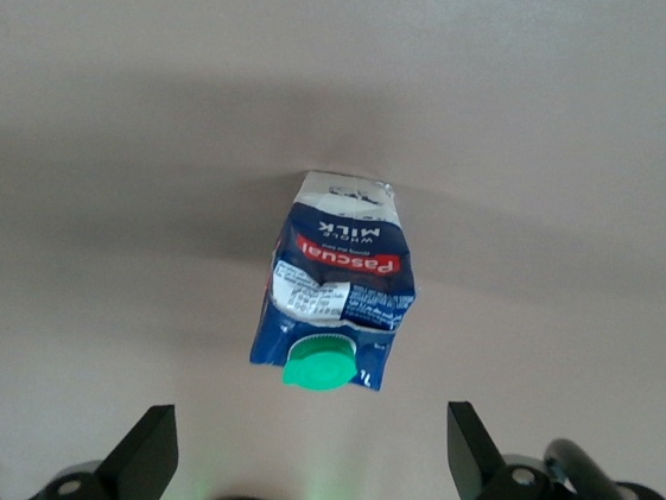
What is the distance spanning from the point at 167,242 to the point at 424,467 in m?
0.374

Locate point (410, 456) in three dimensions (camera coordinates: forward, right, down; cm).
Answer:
(51.7, 8.7, 23.3)

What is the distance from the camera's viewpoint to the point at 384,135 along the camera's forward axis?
37.1 centimetres

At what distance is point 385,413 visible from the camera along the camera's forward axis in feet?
1.622

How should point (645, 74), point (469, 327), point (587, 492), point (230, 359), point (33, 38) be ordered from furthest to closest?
point (230, 359)
point (469, 327)
point (33, 38)
point (645, 74)
point (587, 492)

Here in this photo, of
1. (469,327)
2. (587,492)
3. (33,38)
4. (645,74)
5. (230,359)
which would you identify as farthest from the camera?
(230,359)

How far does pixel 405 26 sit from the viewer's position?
0.335 meters

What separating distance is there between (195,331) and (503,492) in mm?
410

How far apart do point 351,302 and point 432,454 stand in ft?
1.253

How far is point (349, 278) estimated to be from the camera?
8.33 inches

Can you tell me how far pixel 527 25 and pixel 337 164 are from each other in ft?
0.576

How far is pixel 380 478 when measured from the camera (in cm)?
53.6

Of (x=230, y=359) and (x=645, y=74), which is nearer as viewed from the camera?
(x=645, y=74)

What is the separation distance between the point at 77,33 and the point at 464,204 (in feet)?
1.116

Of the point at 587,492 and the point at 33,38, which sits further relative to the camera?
the point at 33,38

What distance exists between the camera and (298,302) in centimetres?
20.3

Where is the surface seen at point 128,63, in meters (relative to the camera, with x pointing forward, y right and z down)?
(0.364, -0.162, -0.149)

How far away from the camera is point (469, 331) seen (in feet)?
1.448

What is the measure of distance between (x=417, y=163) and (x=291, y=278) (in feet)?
0.696

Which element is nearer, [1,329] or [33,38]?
[33,38]

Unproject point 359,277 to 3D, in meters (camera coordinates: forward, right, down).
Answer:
(0.215, 0.012, 0.013)

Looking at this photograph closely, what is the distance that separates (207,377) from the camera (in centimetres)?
49.4

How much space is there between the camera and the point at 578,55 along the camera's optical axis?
0.332 meters
